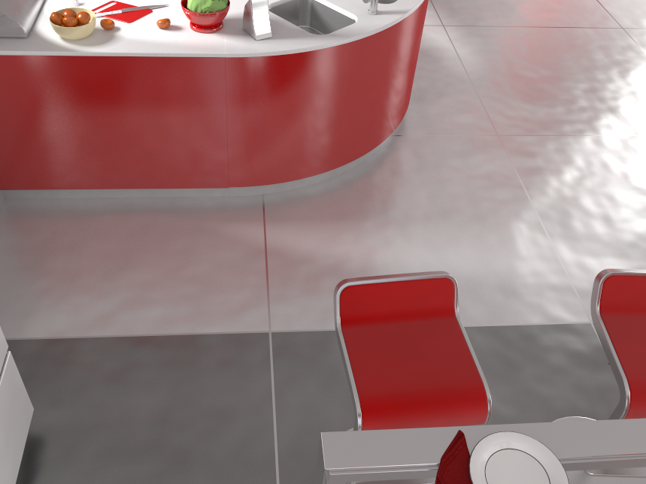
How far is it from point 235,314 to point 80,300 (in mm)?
708

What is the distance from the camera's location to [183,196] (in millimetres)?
3589

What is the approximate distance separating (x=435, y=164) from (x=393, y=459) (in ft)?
8.82

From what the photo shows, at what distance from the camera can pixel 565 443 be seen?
156 centimetres

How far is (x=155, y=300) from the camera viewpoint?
3058mm

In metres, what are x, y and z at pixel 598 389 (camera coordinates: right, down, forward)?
(1.17, 0.63, 2.89)

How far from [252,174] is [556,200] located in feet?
5.66

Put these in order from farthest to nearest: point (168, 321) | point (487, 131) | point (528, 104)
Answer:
point (528, 104) → point (487, 131) → point (168, 321)

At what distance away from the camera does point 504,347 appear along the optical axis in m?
3.02

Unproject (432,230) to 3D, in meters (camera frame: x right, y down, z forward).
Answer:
(0.58, -0.06, 3.54)

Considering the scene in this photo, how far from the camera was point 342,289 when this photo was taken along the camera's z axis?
2066 millimetres

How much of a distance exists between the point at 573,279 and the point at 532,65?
218 centimetres

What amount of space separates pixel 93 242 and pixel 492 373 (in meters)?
1.99

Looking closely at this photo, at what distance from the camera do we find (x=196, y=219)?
3.47 metres

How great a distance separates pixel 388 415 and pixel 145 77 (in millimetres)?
1953

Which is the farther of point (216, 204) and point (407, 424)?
point (216, 204)

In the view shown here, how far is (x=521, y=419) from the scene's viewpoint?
2.76 metres

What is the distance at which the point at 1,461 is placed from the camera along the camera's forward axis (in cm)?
216

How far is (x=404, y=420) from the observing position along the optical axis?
1913 millimetres

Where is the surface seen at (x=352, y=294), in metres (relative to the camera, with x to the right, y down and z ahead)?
(0.09, 0.16, 2.08)

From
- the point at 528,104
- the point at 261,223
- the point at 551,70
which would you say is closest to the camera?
the point at 261,223

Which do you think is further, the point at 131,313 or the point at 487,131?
the point at 487,131
